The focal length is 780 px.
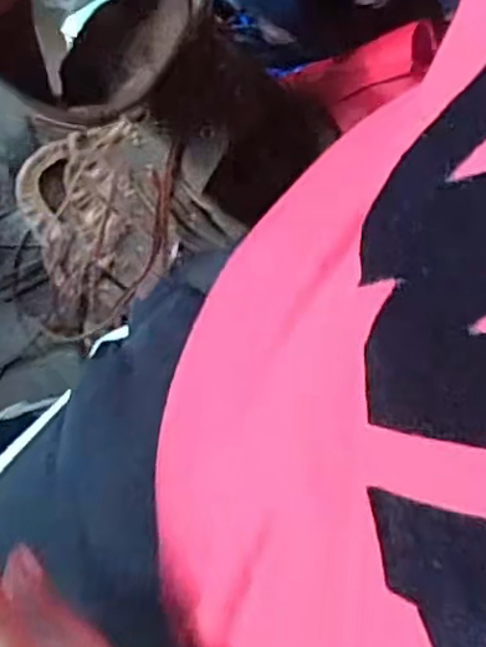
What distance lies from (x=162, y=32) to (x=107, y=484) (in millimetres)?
226

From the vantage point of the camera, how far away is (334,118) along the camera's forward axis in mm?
556

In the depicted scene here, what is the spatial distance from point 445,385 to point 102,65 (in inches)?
13.48

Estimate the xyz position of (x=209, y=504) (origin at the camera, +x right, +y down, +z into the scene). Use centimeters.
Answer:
(-1.0, 5.3, 24.9)

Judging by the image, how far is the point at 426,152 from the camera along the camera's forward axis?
0.155m

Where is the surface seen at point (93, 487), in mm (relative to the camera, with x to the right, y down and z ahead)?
(-60, 64, 331)

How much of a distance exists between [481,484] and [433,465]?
0.010m

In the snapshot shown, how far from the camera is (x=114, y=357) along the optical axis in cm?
36.8

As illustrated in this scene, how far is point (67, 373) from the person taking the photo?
81.9cm

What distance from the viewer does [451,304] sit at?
0.139 metres

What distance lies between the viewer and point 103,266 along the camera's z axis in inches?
27.64

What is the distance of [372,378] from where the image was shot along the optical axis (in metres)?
0.163

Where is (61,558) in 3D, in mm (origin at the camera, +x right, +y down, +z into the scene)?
(-69, 86, 313)

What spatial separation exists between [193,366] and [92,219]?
0.403m

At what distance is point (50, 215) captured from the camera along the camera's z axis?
724 mm

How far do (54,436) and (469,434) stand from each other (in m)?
0.252

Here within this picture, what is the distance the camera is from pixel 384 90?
1.684 feet
